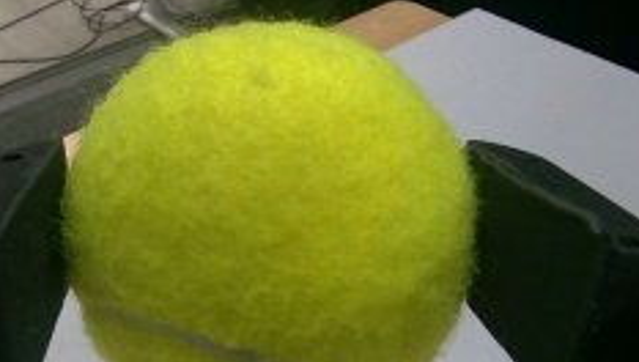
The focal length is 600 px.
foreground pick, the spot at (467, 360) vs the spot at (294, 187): the spot at (294, 187)
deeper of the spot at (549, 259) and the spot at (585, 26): the spot at (585, 26)
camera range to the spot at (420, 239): 9.3 cm
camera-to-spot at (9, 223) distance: 7.6 cm
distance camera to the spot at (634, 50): 123.6 cm
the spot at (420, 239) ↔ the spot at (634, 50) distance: 129.8 cm
